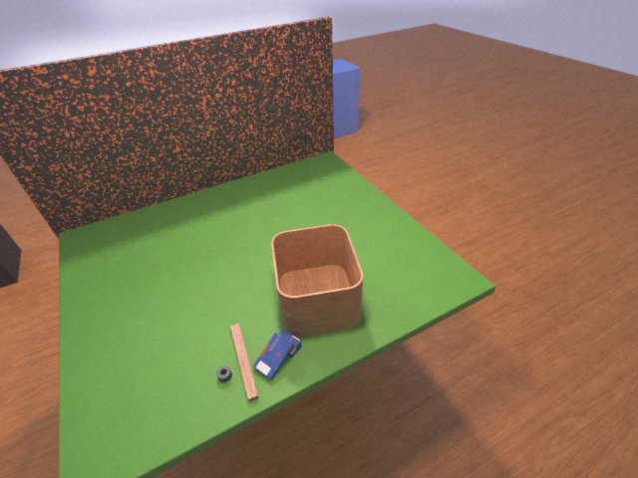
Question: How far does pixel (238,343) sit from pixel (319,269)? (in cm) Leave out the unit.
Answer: 29.1

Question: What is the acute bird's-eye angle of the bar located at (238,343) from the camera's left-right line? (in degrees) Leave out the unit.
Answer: 69

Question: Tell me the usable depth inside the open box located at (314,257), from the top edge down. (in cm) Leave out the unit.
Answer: 14.0

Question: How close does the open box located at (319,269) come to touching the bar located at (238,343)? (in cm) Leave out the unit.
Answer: 9.6

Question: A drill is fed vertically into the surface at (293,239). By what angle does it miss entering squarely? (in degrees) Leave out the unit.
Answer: 90

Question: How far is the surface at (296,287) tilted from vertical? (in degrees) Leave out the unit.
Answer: 90

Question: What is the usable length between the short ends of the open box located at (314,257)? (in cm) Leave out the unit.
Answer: 20.4

